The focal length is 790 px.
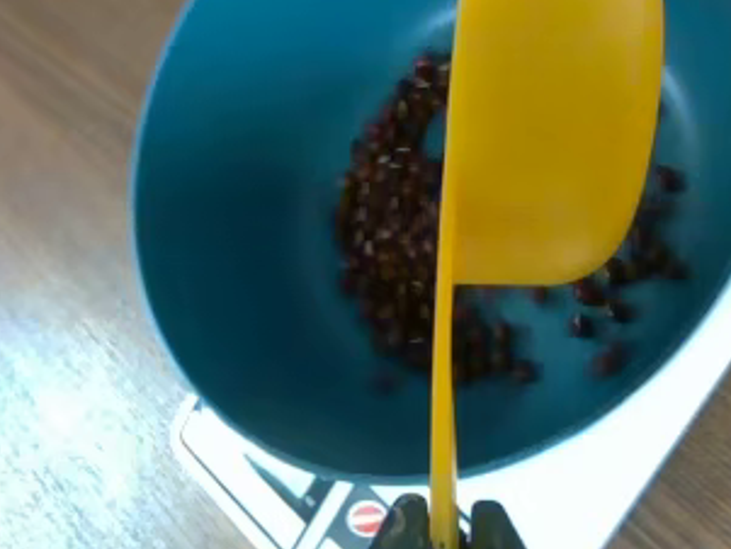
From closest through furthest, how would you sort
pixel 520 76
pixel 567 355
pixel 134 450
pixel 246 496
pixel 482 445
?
1. pixel 520 76
2. pixel 482 445
3. pixel 567 355
4. pixel 246 496
5. pixel 134 450

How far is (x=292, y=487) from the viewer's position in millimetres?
279

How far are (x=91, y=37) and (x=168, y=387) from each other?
0.195 m

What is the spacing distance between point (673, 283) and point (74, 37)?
345 mm

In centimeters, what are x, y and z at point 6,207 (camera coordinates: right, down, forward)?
(-17.9, -3.4, 42.0)

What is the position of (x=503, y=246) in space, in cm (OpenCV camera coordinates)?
(2.2, -0.4, 12.3)

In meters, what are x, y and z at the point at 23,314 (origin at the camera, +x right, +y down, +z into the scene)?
(-0.160, 0.018, 0.395)

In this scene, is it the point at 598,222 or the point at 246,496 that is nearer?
the point at 598,222

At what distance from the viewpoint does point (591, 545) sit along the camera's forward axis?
0.221 metres

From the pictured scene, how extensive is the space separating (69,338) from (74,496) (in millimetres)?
70

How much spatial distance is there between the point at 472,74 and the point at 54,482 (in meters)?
0.312

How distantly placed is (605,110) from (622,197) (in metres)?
0.014

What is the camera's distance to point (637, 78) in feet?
0.381

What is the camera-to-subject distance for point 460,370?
9.02 inches

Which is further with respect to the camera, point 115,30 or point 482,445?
point 115,30

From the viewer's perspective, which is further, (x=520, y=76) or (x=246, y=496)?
(x=246, y=496)

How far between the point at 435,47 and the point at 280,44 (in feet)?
0.167

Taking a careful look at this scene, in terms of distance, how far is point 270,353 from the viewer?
0.736 feet

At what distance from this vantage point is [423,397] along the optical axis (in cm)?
22.9

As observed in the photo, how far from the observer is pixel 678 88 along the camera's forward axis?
210mm

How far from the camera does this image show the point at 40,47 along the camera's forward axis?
1.434ft

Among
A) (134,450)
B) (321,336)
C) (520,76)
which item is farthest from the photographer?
(134,450)

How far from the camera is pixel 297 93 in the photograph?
0.845 feet
